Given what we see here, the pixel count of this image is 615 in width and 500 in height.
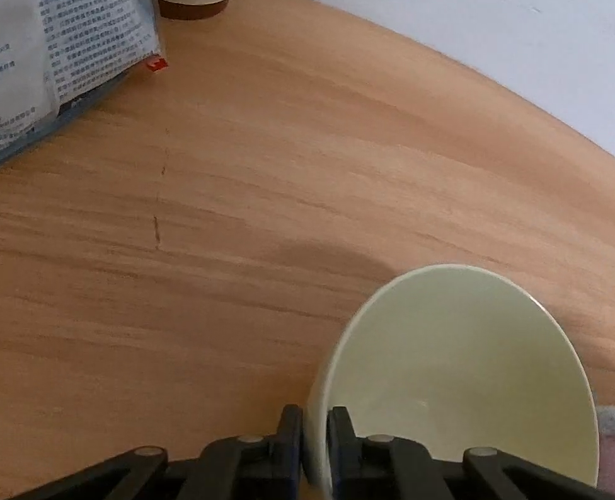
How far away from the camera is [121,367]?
17.0 cm

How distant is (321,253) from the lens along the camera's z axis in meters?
0.232

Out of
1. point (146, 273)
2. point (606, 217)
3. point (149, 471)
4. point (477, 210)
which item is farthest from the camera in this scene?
point (606, 217)

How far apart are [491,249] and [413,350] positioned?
0.141 meters

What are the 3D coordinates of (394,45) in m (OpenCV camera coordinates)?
(0.069, -0.168, 0.353)

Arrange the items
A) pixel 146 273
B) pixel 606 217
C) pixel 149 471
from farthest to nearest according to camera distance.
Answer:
pixel 606 217, pixel 146 273, pixel 149 471

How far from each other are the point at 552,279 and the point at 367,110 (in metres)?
0.174

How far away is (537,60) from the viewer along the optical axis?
36.9 centimetres

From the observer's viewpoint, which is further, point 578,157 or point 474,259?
point 578,157

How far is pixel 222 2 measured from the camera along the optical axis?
280mm

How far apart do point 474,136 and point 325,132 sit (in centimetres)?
13.6

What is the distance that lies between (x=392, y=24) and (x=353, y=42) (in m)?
0.056

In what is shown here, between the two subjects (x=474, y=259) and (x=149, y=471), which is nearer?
(x=149, y=471)

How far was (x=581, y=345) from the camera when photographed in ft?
0.947

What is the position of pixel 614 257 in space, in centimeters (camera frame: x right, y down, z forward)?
(27.8, 0.0, 36.3)

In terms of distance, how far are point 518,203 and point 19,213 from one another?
0.318 metres

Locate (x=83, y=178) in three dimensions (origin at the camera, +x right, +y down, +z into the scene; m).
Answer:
(-0.103, -0.035, 0.199)

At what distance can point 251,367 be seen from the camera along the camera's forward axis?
0.629 ft

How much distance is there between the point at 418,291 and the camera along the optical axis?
0.541 feet

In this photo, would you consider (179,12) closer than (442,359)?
No

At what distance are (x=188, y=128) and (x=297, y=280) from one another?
9.8cm

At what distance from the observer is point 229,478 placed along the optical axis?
3.07 inches

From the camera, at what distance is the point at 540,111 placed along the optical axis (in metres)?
0.418
